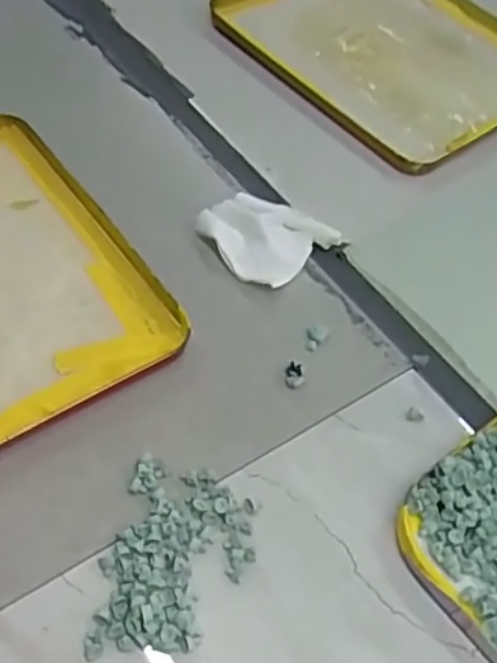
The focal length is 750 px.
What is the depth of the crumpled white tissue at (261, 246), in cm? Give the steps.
Endpoints: (196, 220), (344, 242)
Actual size ≈ 9.9 cm
Apparent size = sqrt((344 - 196)^2 + (242 - 220)^2) = 150 px
Depth = focal length * actual size / apparent size = 750 * 9.9 / 150 = 49.5 cm
